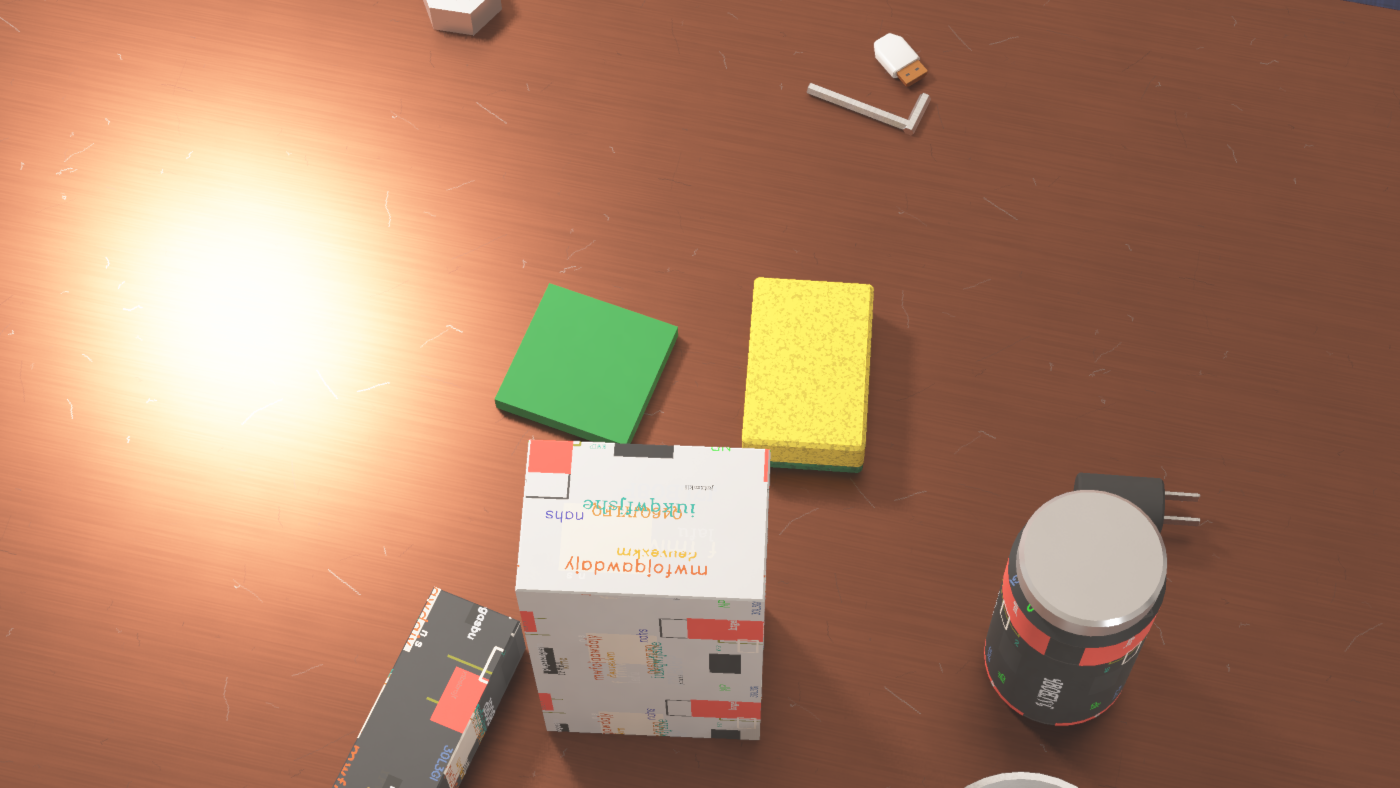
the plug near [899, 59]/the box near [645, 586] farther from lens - the plug
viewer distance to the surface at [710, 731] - 107.7 centimeters
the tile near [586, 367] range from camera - 116.1 centimeters
